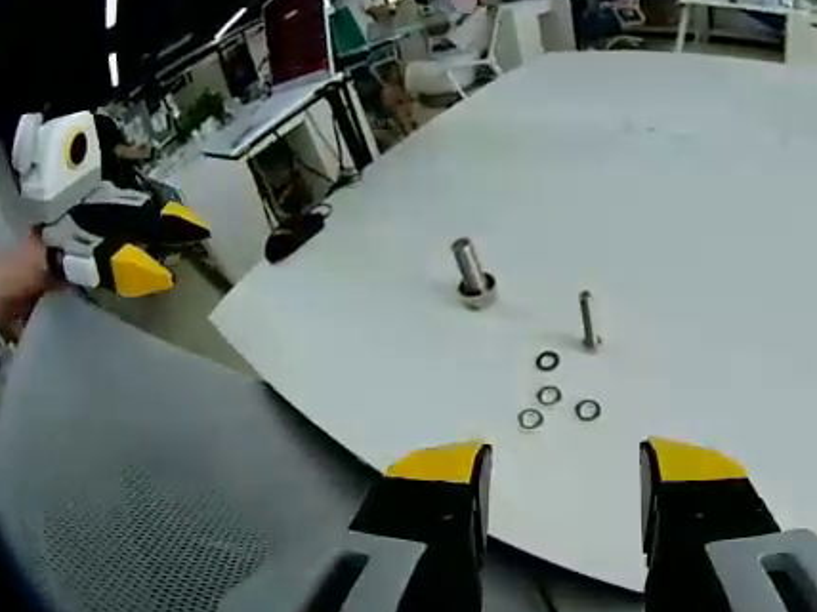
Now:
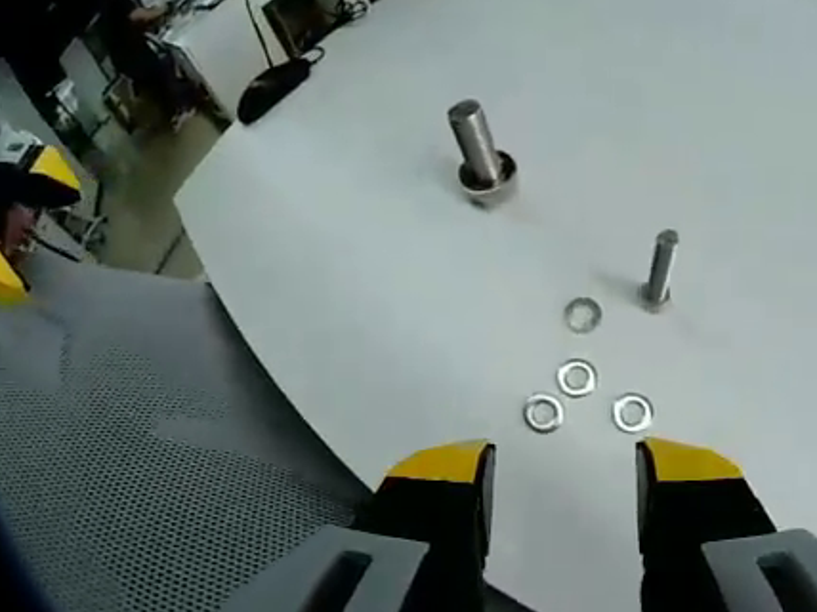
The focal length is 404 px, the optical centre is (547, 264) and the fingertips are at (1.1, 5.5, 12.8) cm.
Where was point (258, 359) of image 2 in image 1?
[313, 423]
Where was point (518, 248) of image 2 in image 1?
[501, 332]
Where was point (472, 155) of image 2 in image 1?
[468, 274]
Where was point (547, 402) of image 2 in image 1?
[531, 410]
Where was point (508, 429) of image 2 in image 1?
[503, 433]
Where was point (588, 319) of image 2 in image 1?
[552, 362]
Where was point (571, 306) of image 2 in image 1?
[540, 356]
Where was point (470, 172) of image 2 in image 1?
[466, 286]
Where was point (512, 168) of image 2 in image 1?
[492, 283]
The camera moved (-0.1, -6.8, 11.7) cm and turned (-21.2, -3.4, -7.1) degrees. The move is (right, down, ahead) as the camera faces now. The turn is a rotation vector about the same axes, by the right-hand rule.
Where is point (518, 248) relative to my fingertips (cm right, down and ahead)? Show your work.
Match in image 1: (501, 332)
Lens distortion: small
Corrected for the turn = (501, 332) rotated by (21.2, 3.4, 7.1) degrees = (526, 176)
Disparity in y = 176 - 248 = -72 px
Pixels from centre = 176 - 264 = -88 px
Depth = (focal length · move down - pixels from centre · move ahead) / disparity = (404 · (-6.8) - (-88) · 11.7) / (-72) = (-2747.2 - (-1029.6)) / (-72) = -1717.6 / (-72) = 23.9 cm
Right of the camera = (x - centre x) · depth / focal length = (518 - 547) · 23.9 / 404 = -1.7 cm
Down from the camera = (y - centre y) · depth / focal length = (248 - 264) · 23.9 / 404 = -0.9 cm
From the fingertips = (right, down, depth) - fingertips = (-1.7, -0.9, 23.9) - (1.1, 5.5, 12.8) = (-2.8, -6.4, 11.1) cm
Is that point where the fingertips would close? no
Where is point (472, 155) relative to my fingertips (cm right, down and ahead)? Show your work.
Match in image 1: (468, 274)
Lens distortion: too large to triangulate
Depth ≈ 21.5 cm
Right of the camera ≈ -4.2 cm
Down from the camera ≈ -6.1 cm
From the fingertips = (right, down, depth) - fingertips = (-4.2, -6.1, 21.5) - (1.1, 5.5, 12.8) = (-5.3, -11.6, 8.7) cm
Is that point where the fingertips would close? no
